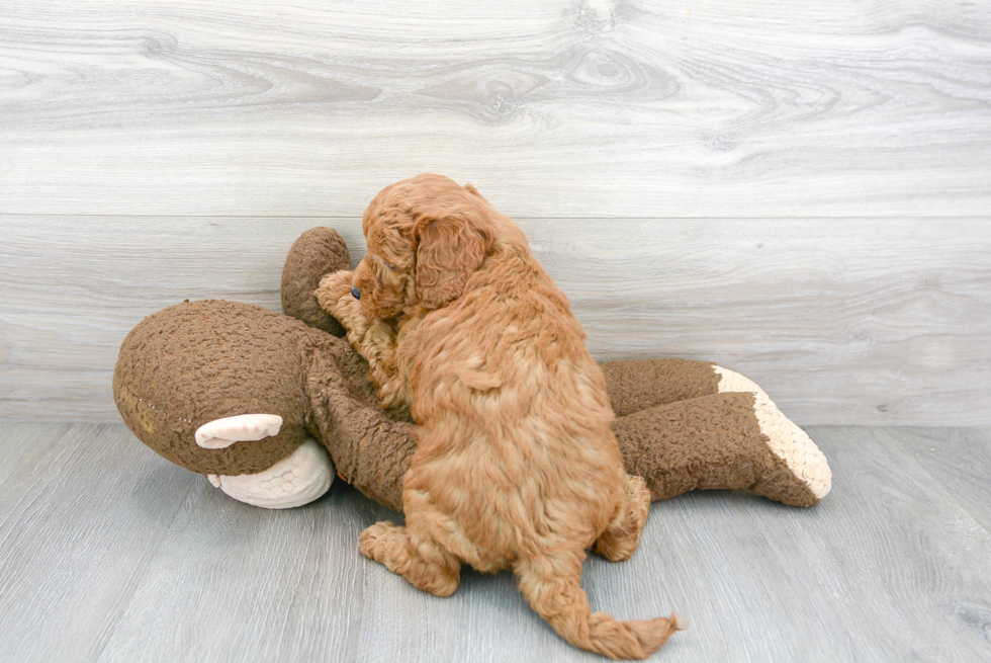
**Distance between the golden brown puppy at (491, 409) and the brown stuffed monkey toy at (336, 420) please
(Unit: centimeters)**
15.0 centimeters

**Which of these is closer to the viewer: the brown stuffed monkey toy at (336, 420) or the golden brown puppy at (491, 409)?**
the golden brown puppy

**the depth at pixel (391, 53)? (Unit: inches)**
25.7 inches

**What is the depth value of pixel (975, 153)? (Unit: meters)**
0.696 meters

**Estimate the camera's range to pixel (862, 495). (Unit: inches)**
27.0 inches

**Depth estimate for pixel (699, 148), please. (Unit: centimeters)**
68.3 centimeters

